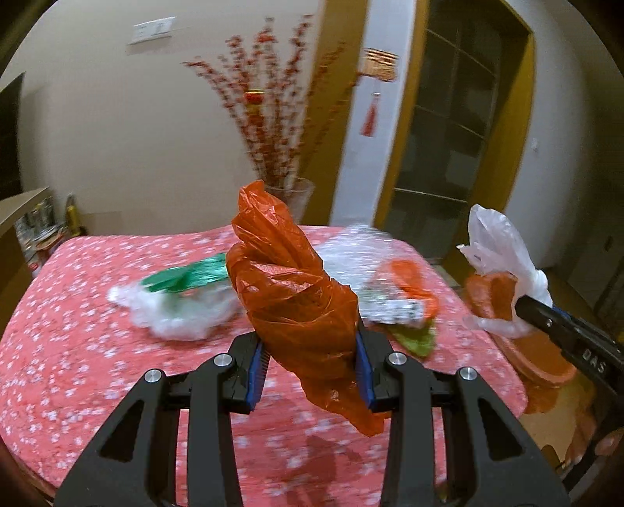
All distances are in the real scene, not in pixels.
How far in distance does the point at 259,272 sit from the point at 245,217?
0.024 meters

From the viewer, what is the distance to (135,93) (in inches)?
20.45

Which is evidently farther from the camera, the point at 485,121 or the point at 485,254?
the point at 485,121

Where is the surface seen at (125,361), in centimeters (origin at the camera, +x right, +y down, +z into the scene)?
(-17.5, 10.2, 16.0)

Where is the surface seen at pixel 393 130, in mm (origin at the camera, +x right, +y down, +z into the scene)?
(319, -480, 811)

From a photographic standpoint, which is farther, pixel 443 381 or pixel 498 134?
pixel 498 134

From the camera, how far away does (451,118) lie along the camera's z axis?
1.099 metres

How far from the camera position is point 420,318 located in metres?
0.223

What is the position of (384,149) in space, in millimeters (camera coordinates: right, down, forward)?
(288, -410, 853)

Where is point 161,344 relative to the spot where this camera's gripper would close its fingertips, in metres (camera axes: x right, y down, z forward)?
(-0.145, 0.054, 0.058)

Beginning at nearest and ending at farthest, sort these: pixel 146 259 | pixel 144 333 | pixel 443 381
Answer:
pixel 443 381
pixel 144 333
pixel 146 259

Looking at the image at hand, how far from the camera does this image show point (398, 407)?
55mm

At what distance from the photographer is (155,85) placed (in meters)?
0.534

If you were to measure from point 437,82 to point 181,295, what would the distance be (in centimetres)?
150.0

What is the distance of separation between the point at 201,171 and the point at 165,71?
0.410m

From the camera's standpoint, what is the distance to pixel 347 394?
0.315 ft

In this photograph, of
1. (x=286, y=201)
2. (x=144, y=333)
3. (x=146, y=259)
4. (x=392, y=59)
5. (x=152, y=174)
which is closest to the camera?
(x=144, y=333)

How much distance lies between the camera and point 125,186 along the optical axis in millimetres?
698

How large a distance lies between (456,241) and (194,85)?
186.6 cm

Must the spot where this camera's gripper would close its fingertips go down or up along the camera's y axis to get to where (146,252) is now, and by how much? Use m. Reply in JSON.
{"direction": "up", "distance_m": 0.036}

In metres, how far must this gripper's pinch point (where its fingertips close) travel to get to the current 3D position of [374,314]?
0.134

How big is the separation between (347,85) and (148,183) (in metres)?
0.802

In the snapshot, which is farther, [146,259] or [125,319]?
[146,259]

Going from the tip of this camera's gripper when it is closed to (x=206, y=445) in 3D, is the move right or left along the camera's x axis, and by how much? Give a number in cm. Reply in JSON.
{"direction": "left", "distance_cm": 2.5}

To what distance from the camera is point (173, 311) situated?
0.631 feet

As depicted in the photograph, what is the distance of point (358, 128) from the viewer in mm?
788

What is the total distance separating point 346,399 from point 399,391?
0.042 meters
